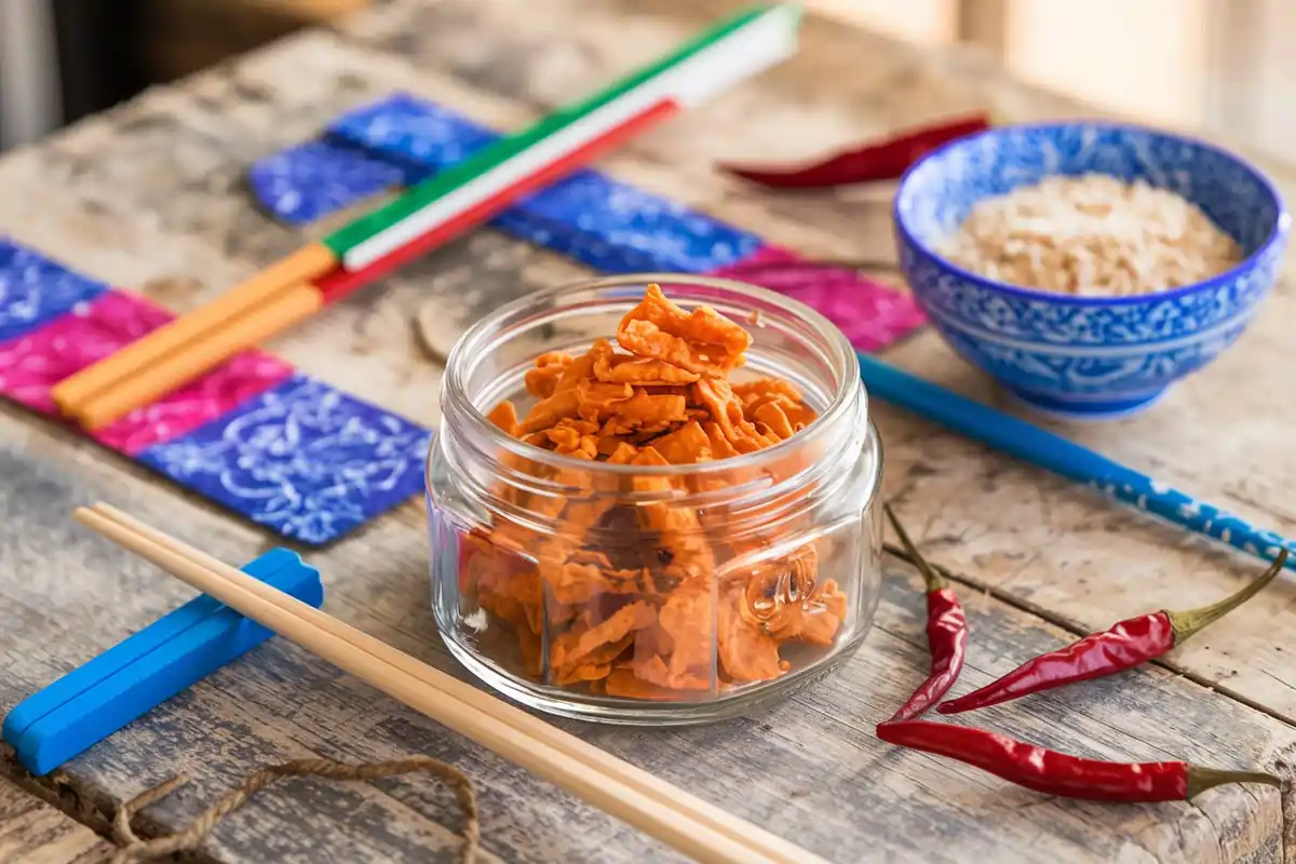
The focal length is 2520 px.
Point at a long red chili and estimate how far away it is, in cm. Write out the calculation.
Pixel: (1064, 767)
Opposite edges: (877, 736), (1278, 783)
Apparent span = √((1278 − 877)² + (783 − 736)²) = 404 px
Real span ≈ 7.3 cm
Distance = focal length × real span / apparent span = 2520 × 7.3 / 404 = 45.5 cm
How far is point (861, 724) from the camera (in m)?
0.481
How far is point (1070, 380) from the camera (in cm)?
54.7
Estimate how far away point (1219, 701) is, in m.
0.485
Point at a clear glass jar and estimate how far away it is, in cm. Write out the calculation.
Pixel: (652, 534)
Opposite edges: (430, 530), (877, 522)
Apparent span = √((877 − 430)² + (530 − 522)²) = 447 px
Real span ≈ 8.5 cm
Distance = focal length × real span / apparent span = 2520 × 8.5 / 447 = 47.9 cm
